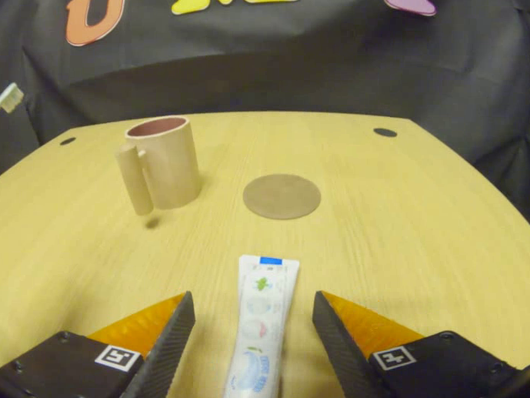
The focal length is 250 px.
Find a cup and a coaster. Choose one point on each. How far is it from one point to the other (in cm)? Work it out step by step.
Cup: pixel (166, 162), depth ≈ 23.9 cm
Coaster: pixel (281, 196), depth ≈ 28.1 cm
Gap across the image ≈ 12.8 cm
Depth gap = 28.1 − 23.9 = 4.2 cm
Straight-line distance = √(gap across the image² + depth gap²) = √(12.8² + 4.2²) = 13.5 cm
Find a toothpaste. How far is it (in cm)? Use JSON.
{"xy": [258, 339], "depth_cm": 13.3}
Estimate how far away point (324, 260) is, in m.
0.201
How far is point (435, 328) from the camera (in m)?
0.125
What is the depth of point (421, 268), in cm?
17.8
